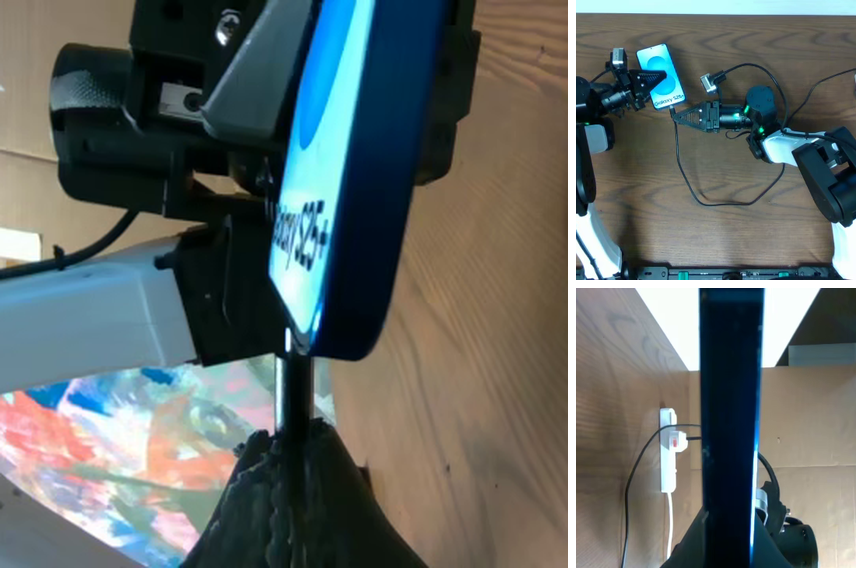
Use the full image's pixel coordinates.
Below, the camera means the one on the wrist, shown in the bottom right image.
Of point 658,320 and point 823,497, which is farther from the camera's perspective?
point 823,497

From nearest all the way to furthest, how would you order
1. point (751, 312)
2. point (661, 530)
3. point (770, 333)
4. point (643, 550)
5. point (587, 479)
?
point (751, 312), point (587, 479), point (643, 550), point (661, 530), point (770, 333)

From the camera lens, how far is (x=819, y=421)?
0.98m

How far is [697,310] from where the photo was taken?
0.57 m

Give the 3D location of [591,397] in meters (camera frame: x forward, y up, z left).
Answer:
(0.326, 0.039, 0.157)

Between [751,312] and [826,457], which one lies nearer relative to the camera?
[751,312]

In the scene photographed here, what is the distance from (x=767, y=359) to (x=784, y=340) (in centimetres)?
16.9

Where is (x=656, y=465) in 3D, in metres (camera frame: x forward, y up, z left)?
(0.591, -0.087, 0.136)

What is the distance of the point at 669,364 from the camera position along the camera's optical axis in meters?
0.72

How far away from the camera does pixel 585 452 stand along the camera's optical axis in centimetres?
31.1

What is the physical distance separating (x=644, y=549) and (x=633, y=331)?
0.41 metres

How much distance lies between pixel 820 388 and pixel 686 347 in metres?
0.54

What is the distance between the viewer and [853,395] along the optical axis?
3.156 feet

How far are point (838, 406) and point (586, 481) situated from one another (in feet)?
3.04

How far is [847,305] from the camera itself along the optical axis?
195.5 cm

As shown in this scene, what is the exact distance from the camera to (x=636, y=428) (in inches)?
18.81

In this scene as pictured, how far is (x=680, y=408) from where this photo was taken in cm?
86.9

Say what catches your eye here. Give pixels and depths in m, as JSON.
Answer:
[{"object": "socket", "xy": [668, 456], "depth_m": 0.622}, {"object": "phone", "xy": [731, 428], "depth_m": 0.053}]
